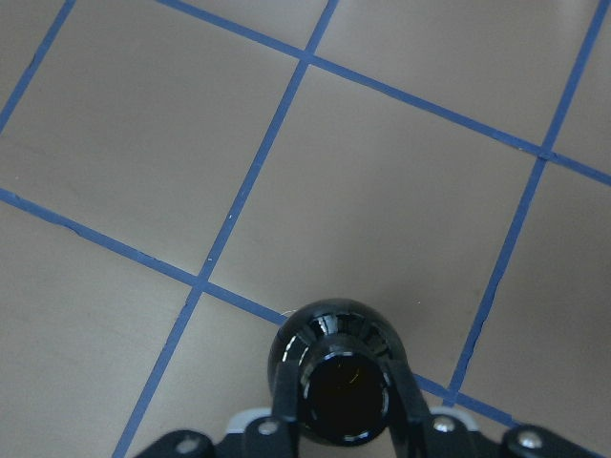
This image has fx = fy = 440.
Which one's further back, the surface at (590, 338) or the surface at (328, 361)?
The surface at (590, 338)

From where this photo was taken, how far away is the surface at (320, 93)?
42.5 cm

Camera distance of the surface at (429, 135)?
41.8 cm

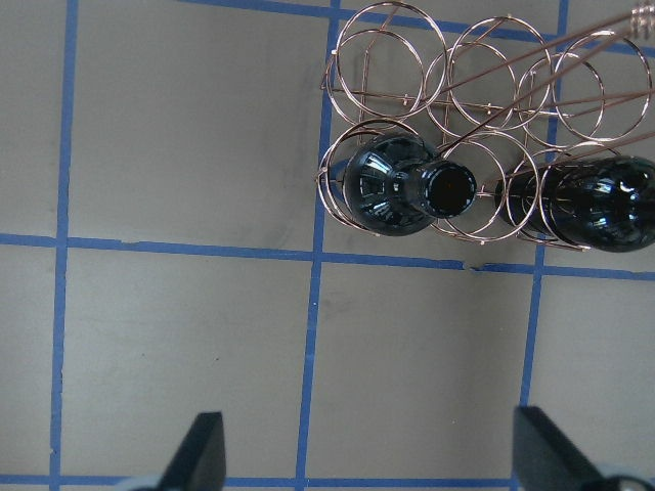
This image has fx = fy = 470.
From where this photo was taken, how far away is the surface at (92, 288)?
45.8 cm

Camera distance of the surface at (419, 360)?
50.0 cm

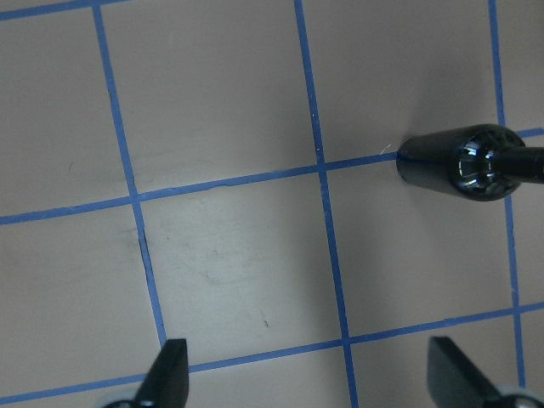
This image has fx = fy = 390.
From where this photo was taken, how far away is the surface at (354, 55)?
49.1 cm

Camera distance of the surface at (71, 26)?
46.9 cm

